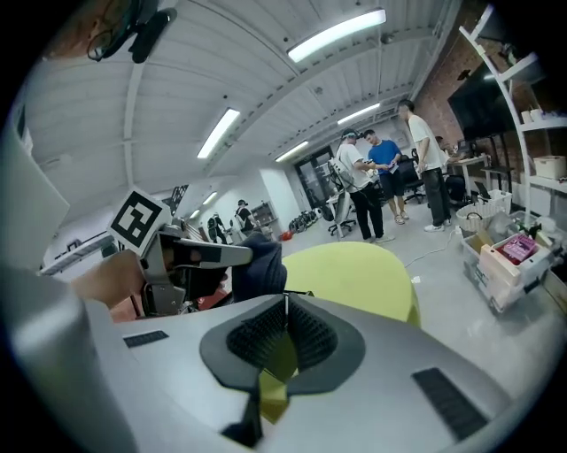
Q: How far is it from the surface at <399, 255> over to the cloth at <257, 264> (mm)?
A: Approx. 1877 millimetres.
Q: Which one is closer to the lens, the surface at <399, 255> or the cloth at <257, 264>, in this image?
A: The cloth at <257, 264>.
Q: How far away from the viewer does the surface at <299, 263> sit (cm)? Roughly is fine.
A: Approx. 60 centimetres.
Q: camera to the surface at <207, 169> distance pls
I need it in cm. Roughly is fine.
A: Approx. 343 centimetres.
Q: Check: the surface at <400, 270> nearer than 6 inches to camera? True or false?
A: False.
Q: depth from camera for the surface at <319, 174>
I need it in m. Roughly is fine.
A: Approx. 5.38 metres.
